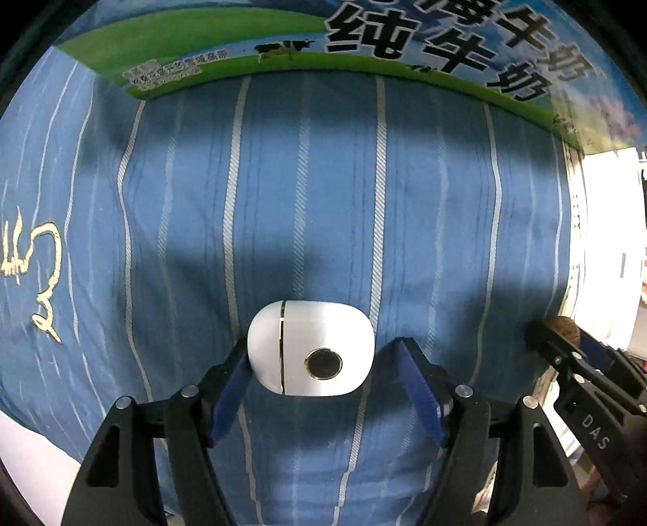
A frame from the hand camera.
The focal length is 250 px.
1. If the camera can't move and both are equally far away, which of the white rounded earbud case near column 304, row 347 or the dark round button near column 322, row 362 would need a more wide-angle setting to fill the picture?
The white rounded earbud case.
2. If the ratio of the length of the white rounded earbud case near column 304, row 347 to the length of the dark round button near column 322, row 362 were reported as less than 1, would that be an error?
Yes.
